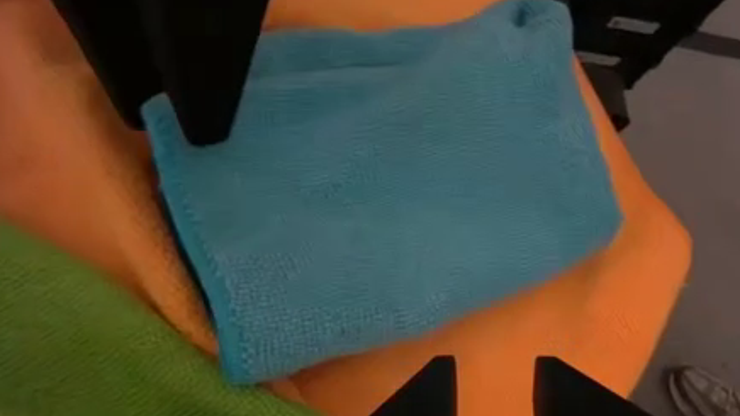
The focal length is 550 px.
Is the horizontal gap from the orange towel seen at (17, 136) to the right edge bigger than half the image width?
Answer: yes
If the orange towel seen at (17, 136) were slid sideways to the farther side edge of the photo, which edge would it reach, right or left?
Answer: right
